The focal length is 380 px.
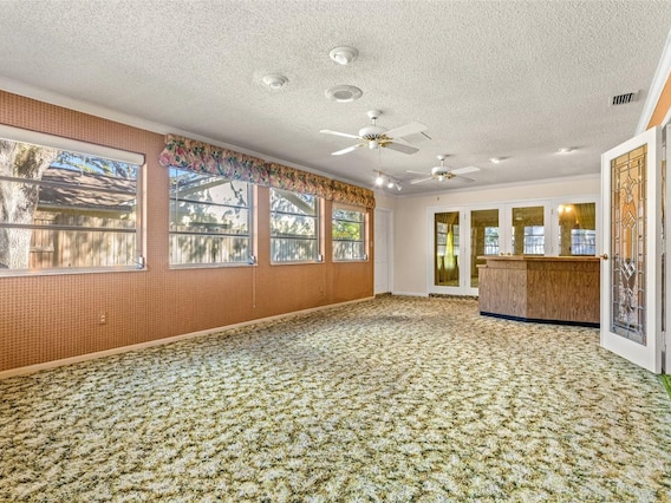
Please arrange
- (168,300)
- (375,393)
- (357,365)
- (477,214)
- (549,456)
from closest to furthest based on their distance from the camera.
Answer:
(549,456) → (375,393) → (357,365) → (168,300) → (477,214)

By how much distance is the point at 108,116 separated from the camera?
396 cm

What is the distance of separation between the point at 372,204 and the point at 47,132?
231 inches

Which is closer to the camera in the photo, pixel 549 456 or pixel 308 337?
pixel 549 456

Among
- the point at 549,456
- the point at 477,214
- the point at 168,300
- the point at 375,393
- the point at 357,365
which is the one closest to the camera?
the point at 549,456

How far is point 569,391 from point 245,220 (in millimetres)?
4365

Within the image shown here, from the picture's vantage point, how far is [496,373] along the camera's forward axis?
10.6 ft

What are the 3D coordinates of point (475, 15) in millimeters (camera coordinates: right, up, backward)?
(879, 1480, -2398)

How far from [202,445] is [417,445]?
115 centimetres

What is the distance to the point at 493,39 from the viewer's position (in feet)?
8.76

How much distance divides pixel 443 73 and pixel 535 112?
4.93 feet

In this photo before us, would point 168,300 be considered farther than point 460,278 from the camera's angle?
No

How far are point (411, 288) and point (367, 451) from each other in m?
7.42

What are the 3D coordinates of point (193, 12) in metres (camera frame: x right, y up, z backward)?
(-0.88, 1.48, -2.37)

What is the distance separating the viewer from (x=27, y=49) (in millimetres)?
2781

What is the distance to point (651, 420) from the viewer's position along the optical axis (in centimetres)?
233

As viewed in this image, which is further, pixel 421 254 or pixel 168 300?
pixel 421 254

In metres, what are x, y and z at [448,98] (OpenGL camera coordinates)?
(1.09, 1.48, -3.69)

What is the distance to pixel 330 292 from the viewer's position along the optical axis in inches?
279

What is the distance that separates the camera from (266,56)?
9.47 ft

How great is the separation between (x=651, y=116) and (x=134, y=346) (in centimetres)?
591

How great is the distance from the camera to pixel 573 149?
5468 millimetres

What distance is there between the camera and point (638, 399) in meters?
2.67
